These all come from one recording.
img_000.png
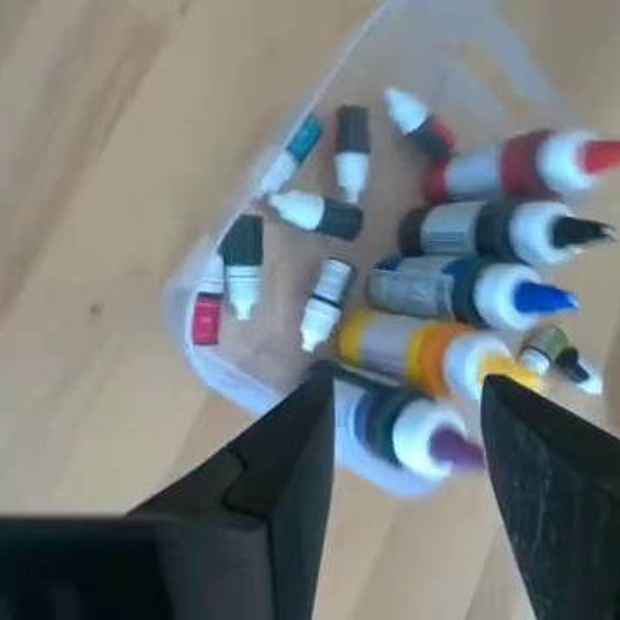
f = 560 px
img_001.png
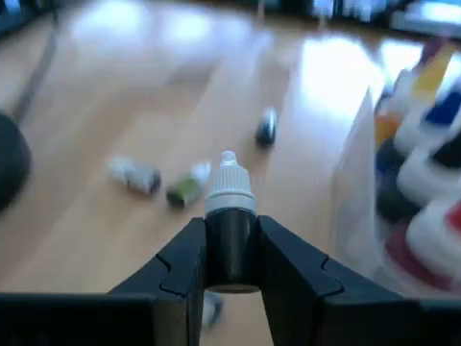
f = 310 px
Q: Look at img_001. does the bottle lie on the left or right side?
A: left
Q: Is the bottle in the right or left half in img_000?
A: right
